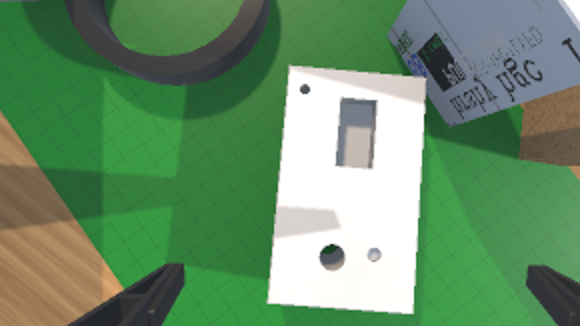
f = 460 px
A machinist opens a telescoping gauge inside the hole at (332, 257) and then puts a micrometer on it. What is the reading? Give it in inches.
0.4 inches.
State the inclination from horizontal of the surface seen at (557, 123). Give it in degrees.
90°.
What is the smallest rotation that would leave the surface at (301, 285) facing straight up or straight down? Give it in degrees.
0°.
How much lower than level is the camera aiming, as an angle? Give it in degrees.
88°.
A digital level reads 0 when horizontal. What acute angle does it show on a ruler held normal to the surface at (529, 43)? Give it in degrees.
0°.
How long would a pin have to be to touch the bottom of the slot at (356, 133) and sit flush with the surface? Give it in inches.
0.6 inches.
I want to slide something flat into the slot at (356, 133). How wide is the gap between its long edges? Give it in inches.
0.6 inches.
